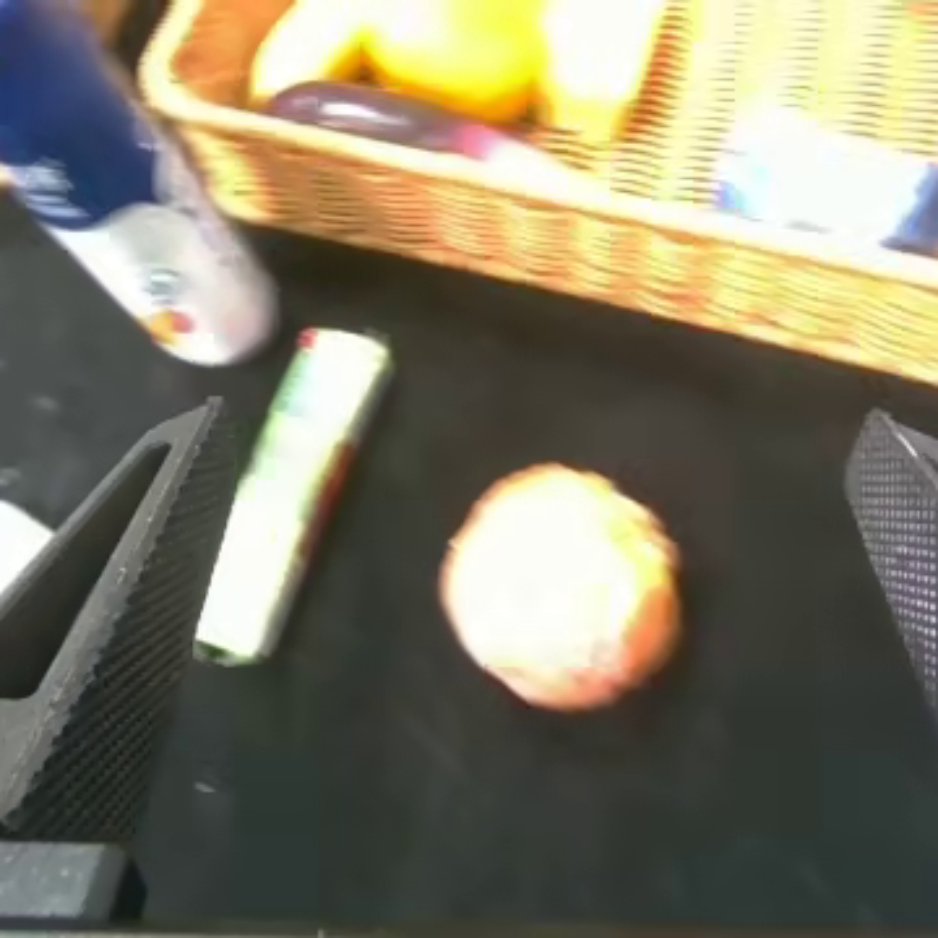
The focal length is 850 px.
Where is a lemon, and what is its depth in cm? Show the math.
Position in the image: (452, 48)
Endpoints: (371, 61), (540, 61)
Size in the image = 540 - 371 = 169 px
Physical size ≈ 6.8 cm
Distance from the camera = focal length · physical size / size in the image = 850 · 6.8 / 169 = 34.2 cm
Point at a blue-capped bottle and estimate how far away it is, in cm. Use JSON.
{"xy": [11, 63], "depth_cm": 20.6}
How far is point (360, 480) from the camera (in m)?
0.330
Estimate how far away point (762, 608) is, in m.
0.296
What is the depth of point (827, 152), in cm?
28.6
